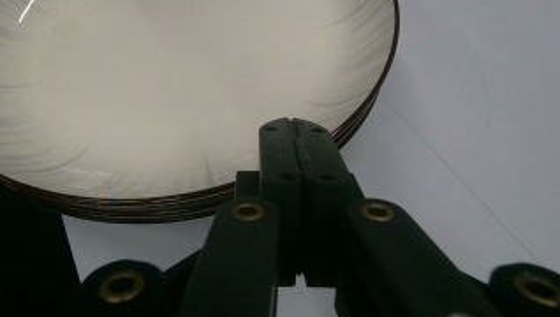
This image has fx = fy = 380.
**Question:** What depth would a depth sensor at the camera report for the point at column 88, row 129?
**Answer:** 16.2 cm

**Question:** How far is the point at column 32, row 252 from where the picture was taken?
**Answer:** 14.8 cm

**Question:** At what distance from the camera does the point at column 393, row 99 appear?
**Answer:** 18.3 cm

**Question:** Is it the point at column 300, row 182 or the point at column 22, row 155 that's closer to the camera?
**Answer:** the point at column 300, row 182

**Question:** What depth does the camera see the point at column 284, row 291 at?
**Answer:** 13.7 cm

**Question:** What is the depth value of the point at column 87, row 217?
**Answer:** 12.9 cm

